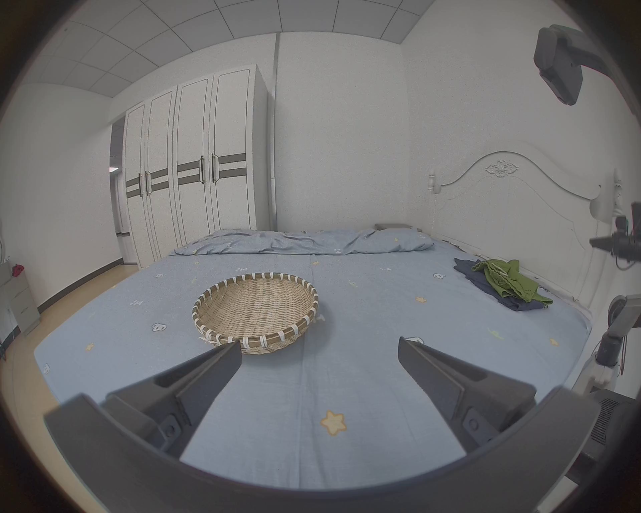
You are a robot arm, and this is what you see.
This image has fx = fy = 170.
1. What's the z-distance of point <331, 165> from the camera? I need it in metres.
1.738 metres
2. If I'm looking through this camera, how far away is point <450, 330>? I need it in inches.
13.4 inches
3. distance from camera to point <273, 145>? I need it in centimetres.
161.5 centimetres
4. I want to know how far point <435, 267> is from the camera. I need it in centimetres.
71.7 centimetres
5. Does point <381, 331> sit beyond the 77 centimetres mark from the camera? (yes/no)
no
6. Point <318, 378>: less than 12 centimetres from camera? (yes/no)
no
